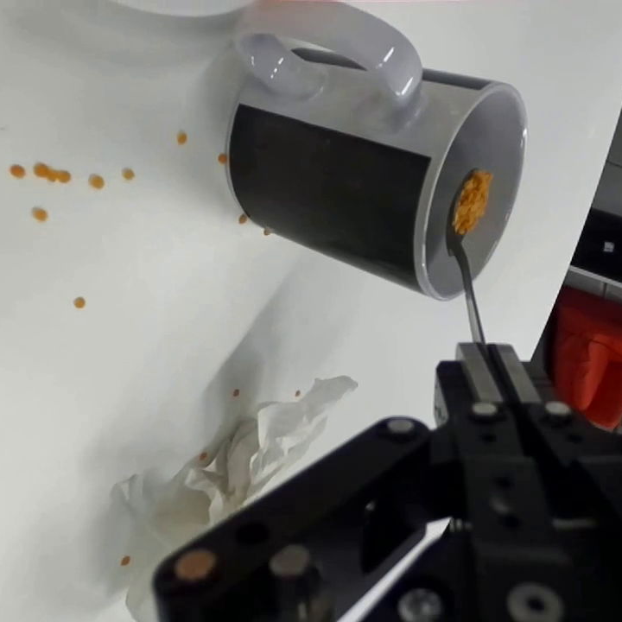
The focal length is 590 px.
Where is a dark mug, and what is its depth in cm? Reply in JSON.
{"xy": [364, 130], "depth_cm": 21.2}
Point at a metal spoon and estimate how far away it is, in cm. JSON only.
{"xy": [457, 251], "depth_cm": 24.3}
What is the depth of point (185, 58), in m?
0.217
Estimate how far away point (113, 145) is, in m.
0.206
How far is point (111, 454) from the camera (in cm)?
25.8
